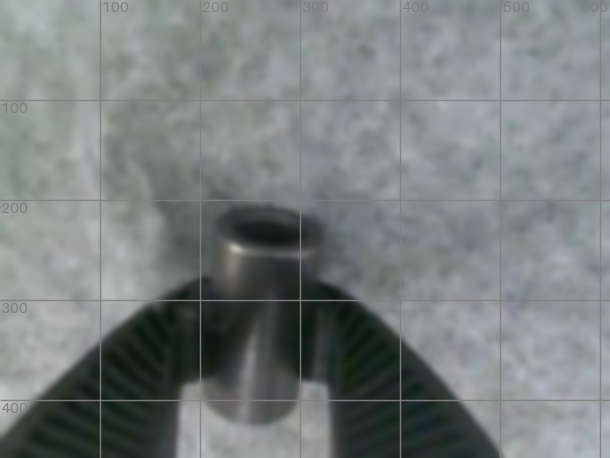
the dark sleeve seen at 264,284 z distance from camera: 4.2 inches
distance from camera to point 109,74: 4.5 inches
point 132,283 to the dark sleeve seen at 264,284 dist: 1.4 inches
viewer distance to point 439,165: 4.7 inches
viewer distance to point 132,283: 5.1 inches
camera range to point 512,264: 4.9 inches
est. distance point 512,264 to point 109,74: 3.2 inches
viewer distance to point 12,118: 4.7 inches
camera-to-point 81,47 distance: 4.5 inches
